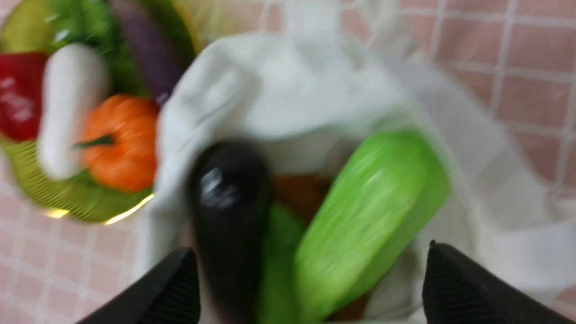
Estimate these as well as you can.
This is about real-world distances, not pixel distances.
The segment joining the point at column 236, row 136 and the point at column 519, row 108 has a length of 0.202 metres.
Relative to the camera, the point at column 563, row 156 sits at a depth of 0.282 metres.
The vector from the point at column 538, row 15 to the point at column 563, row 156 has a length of 0.102 metres.
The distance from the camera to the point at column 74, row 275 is 0.393 metres.
